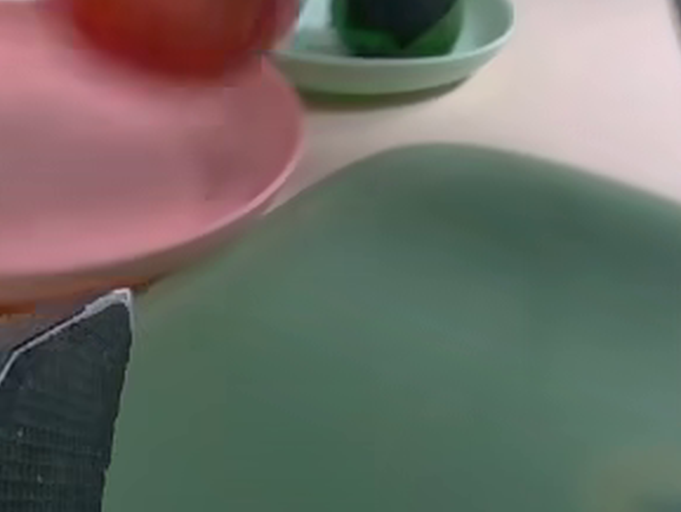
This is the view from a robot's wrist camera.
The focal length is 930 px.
The camera sees the spot at (x=184, y=130) at a depth of 35 centimeters.
The photo places the spot at (x=547, y=197) at a depth of 35 centimeters.
Between the spot at (x=587, y=175) and the spot at (x=404, y=241), the object deeper in the scene is the spot at (x=587, y=175).
Between the spot at (x=510, y=333) and the spot at (x=399, y=57), the more distant from the lens is the spot at (x=399, y=57).
The range from the camera to the spot at (x=177, y=60) is 25 centimeters.
The vector from the spot at (x=399, y=57) to the spot at (x=404, y=241) has a length of 13 centimeters.
A string stretched from the spot at (x=587, y=175) to the spot at (x=177, y=60) would measure 19 centimeters.
